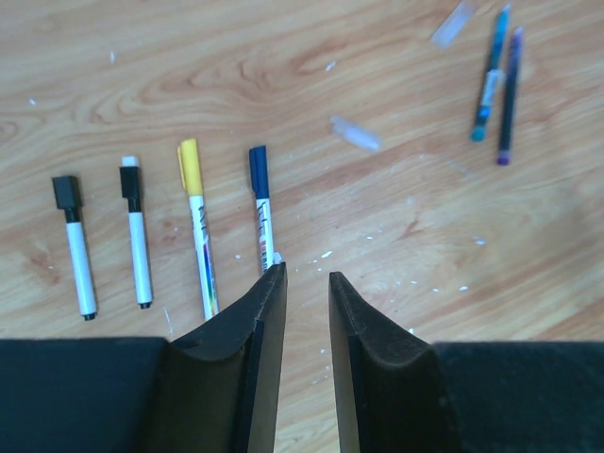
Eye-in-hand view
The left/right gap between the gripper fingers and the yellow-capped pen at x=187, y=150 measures 0.091 meters to the left.
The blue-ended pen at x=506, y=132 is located 0.260 meters from the end effector's fingertips.
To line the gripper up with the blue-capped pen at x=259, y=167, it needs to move 0.039 meters to the left.
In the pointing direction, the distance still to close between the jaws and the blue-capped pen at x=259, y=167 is 0.134 meters.
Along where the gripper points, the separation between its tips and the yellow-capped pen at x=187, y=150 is 0.134 meters.
